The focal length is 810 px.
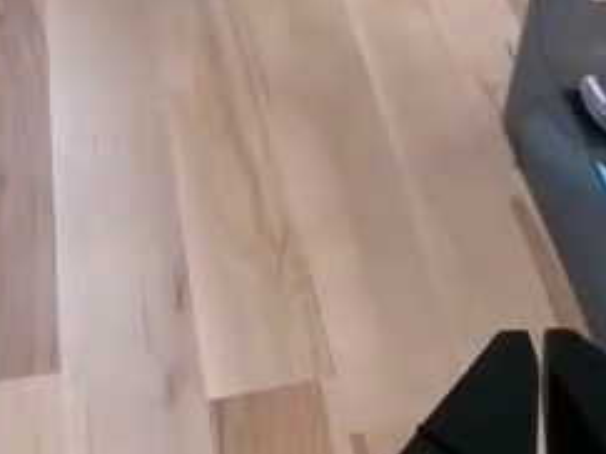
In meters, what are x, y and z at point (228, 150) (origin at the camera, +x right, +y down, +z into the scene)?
(-0.029, -0.031, 0.347)

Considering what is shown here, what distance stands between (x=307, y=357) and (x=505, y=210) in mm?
109

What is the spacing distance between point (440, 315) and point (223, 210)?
0.095m

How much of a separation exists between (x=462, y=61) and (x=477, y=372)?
32.4cm

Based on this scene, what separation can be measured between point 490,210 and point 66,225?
0.166 metres

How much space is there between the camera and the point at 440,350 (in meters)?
0.301

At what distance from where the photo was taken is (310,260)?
319mm

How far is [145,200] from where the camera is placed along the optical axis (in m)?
0.330

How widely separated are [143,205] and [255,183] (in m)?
0.044

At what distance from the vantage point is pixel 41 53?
0.369 m

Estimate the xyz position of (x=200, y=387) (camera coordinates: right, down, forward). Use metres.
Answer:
(-0.033, 0.055, 0.287)

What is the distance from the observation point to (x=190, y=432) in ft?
0.913

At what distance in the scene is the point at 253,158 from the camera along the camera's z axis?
34.6 centimetres

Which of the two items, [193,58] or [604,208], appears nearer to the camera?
[604,208]

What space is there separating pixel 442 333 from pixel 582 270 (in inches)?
2.36

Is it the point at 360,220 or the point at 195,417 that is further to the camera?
the point at 360,220

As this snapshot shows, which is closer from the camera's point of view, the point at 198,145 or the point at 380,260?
the point at 380,260

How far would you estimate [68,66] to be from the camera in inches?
14.44

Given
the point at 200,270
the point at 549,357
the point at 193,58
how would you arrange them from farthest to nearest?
the point at 193,58
the point at 200,270
the point at 549,357

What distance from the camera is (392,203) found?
338 mm

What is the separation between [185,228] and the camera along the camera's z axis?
12.74 inches

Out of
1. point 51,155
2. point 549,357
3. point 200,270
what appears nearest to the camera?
point 549,357

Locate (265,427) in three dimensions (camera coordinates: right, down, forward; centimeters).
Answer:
(-1.1, 6.8, 28.0)
